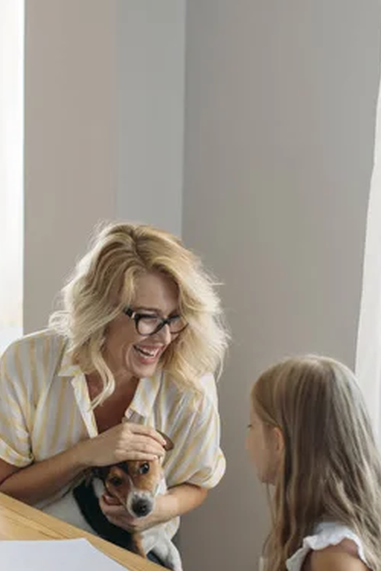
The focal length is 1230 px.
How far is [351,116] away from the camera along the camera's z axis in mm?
2874

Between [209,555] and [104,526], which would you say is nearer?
[104,526]

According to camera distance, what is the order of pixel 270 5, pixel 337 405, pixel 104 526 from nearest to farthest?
pixel 337 405 < pixel 104 526 < pixel 270 5

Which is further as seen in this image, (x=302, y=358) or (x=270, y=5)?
(x=270, y=5)

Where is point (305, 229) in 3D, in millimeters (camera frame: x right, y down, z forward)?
(281, -138, 3021)

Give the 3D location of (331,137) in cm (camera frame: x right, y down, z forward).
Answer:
(33, -35, 293)

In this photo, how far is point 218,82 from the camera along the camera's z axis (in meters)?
3.21

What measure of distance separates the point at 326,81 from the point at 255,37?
0.29 m

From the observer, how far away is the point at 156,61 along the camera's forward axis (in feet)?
10.4

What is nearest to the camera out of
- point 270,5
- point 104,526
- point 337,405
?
point 337,405

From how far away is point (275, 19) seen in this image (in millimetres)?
3053

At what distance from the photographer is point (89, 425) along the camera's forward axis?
248 centimetres

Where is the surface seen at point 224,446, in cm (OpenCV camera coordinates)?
(9, 44, 333)

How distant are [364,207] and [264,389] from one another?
36.4 inches

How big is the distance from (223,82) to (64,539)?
1.47 metres

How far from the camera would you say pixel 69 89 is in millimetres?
3198

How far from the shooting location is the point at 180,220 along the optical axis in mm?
3342

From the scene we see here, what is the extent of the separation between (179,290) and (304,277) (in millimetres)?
671

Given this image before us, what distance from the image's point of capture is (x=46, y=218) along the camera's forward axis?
3313 millimetres

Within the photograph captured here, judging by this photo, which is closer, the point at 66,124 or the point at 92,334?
the point at 92,334

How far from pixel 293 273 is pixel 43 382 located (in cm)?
83

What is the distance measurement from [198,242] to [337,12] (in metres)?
0.75

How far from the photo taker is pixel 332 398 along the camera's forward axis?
2.00m
